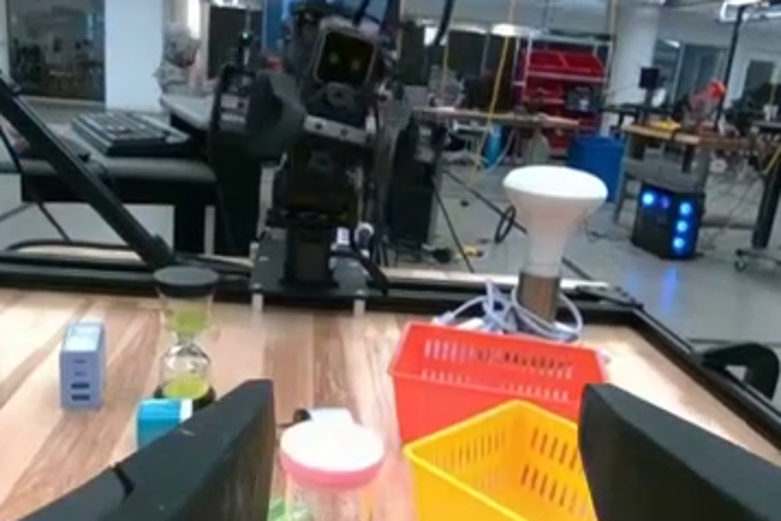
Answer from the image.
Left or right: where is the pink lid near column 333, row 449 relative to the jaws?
left
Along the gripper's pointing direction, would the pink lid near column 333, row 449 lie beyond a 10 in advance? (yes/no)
no
